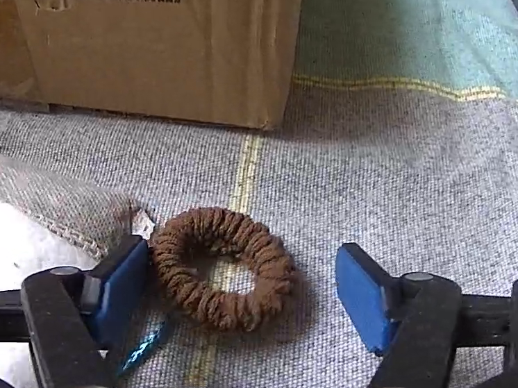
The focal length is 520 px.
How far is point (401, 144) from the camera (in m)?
0.203
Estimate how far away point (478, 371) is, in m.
0.130
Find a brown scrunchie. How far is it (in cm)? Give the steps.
Position in the image: (220, 231)
Edges: (154, 232), (285, 304)
Size in the image = √((285 − 154)² + (304 − 232)²) = 149 px
Physical size ≈ 4.4 cm
Distance = focal length × physical size ÷ size in the image = 520 × 4.4 ÷ 149 = 15.4 cm
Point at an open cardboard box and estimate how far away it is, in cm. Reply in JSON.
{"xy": [123, 44], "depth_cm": 17.6}
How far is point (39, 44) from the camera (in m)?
0.180
